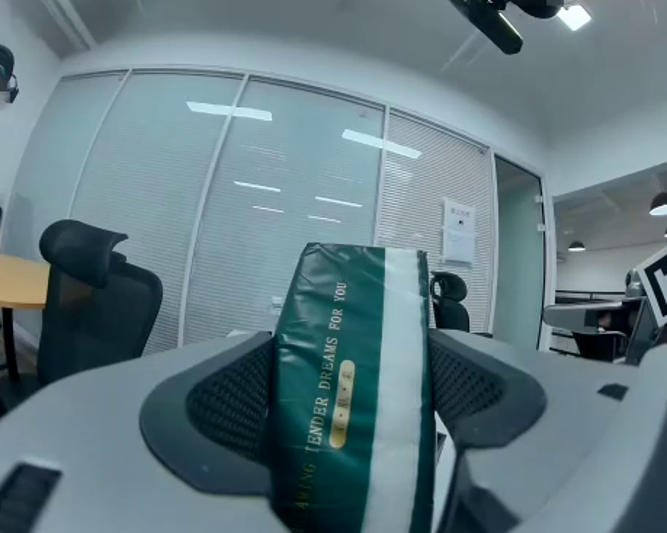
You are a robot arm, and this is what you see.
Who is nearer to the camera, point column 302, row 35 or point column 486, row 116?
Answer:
point column 302, row 35
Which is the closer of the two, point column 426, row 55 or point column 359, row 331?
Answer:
point column 359, row 331
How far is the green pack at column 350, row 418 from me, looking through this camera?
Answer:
7 cm
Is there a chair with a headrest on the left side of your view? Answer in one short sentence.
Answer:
Yes, there is a chair with a headrest on the left.
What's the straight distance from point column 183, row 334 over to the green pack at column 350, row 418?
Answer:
148 cm
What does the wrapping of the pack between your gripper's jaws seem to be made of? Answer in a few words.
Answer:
Shiny, flexible plastic
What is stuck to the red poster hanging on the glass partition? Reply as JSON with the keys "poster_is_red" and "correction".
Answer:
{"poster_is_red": false, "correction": "The notice on the glass partition is white, not red."}
